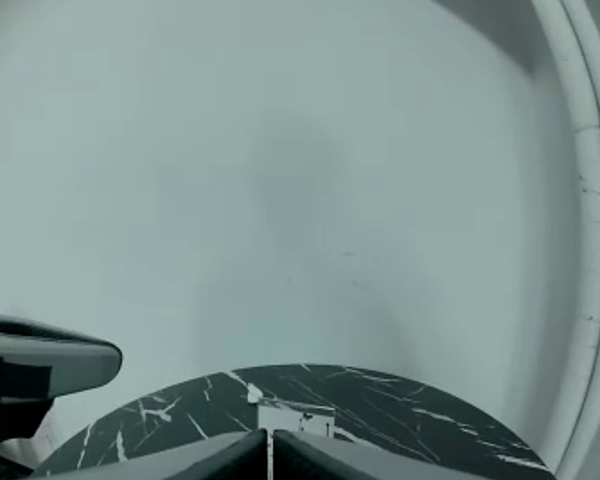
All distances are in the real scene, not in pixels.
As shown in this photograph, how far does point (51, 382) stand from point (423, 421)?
51.3cm

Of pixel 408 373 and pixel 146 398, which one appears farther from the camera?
pixel 408 373

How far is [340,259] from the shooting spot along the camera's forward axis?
2.186 ft

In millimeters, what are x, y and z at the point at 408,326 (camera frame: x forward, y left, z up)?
(651, -283, -211)

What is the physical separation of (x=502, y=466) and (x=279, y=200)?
67.4 centimetres

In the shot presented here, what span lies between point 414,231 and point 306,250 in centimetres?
27.1

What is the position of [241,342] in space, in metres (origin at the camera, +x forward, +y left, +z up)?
(0.665, 0.153, -0.267)

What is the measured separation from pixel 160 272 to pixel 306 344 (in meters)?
0.44

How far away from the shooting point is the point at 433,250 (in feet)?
2.15

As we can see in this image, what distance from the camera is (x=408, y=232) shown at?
661mm

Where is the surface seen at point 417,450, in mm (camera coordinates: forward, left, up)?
(312, -186, -301)

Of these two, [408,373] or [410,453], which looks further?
[408,373]

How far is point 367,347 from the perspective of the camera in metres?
0.65

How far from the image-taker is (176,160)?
0.69 m

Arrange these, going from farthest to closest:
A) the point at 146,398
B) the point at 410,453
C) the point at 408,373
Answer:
the point at 408,373 → the point at 146,398 → the point at 410,453

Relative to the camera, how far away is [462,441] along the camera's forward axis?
0.32m

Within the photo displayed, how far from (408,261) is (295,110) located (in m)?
0.47

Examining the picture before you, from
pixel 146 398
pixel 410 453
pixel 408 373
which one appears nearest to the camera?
pixel 410 453

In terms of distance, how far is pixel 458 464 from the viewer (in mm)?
269

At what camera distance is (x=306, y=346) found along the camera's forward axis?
0.66 meters

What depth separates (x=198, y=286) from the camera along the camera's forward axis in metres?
0.68

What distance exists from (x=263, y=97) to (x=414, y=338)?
0.73 meters
